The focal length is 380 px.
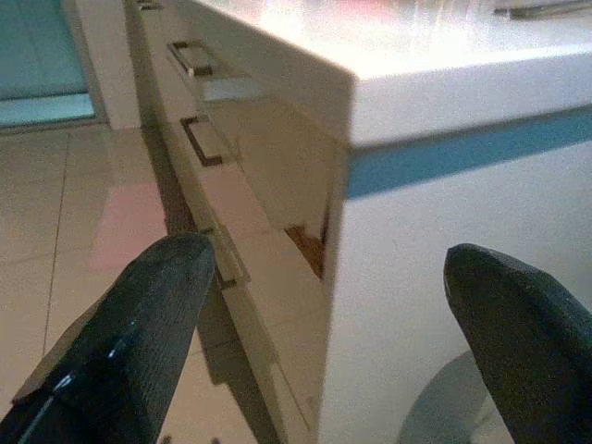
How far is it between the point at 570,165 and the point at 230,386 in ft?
2.65

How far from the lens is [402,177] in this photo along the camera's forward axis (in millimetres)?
229

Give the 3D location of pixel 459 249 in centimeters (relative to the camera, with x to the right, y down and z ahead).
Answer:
(4.2, 0.6, 9.8)

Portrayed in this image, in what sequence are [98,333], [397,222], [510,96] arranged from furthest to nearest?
[397,222]
[510,96]
[98,333]

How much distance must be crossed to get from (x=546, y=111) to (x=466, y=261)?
185 mm

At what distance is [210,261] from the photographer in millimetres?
98

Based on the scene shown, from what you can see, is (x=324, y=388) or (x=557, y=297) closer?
(x=557, y=297)

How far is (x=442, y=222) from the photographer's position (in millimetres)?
276

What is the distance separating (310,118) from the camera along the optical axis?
207 mm

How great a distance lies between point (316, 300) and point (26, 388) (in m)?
0.26

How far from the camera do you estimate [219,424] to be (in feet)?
2.68

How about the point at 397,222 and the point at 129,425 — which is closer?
the point at 129,425

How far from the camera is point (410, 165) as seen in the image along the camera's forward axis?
226 millimetres

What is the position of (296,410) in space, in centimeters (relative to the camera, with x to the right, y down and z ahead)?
(-0.4, 23.4, 47.8)

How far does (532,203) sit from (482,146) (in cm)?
11.2

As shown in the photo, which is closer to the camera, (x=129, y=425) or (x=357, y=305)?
(x=129, y=425)

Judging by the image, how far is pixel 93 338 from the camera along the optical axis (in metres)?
0.06

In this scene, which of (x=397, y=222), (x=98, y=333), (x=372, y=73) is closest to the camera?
(x=98, y=333)

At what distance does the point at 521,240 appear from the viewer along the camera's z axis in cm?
35.0

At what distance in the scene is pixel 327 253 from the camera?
265 millimetres

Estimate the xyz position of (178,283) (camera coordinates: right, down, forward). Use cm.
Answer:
(-2.5, 1.2, 7.9)

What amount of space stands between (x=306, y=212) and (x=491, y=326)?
0.680 ft

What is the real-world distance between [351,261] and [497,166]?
0.12 meters
